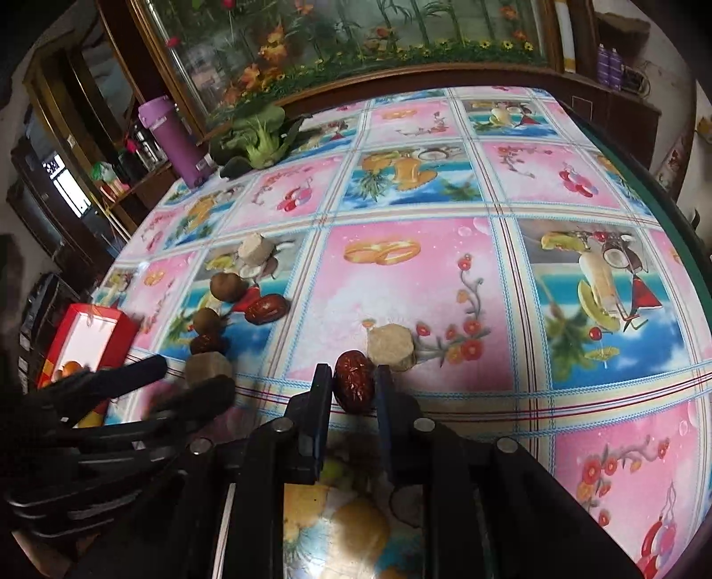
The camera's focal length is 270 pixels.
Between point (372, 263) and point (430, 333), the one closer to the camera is point (430, 333).
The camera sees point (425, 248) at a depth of 173 mm.
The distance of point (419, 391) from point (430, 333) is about 32 mm.
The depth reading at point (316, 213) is 232 mm.
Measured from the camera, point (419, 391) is 122 mm away.
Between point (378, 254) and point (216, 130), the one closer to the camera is point (378, 254).
